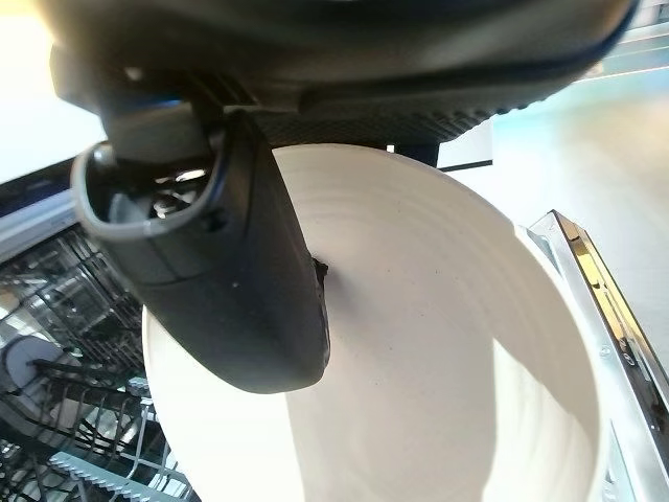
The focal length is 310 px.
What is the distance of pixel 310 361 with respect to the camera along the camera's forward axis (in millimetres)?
86

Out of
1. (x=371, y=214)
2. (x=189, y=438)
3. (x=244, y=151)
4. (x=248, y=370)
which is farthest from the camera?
(x=189, y=438)

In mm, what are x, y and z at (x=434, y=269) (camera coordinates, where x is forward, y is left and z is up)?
(110, -36, -3)

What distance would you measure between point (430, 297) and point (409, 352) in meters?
0.027

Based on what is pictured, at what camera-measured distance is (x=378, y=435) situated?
0.462 ft

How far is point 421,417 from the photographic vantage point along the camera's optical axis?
0.434 feet

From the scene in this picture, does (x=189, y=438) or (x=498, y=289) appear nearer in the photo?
(x=498, y=289)

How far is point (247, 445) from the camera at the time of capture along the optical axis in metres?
0.155

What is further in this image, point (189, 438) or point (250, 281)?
point (189, 438)

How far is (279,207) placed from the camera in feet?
0.205

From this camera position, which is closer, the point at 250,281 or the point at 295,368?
the point at 250,281

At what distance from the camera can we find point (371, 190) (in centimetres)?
10.3

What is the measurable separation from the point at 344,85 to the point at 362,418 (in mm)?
136

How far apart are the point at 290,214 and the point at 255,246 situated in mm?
14

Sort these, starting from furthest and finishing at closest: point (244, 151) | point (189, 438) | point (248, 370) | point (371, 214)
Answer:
point (189, 438)
point (371, 214)
point (248, 370)
point (244, 151)

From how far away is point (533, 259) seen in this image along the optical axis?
8.8 centimetres

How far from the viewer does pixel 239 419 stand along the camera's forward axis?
156 millimetres

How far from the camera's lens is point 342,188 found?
107 millimetres

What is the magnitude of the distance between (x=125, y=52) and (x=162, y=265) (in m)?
0.030

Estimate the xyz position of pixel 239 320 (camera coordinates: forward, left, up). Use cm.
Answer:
(6.6, 1.9, -1.2)

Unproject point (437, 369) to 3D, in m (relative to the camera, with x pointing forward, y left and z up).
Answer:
(0.125, -0.042, -0.043)

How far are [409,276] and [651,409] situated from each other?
30.2 centimetres

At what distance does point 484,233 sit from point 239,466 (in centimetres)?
15.1
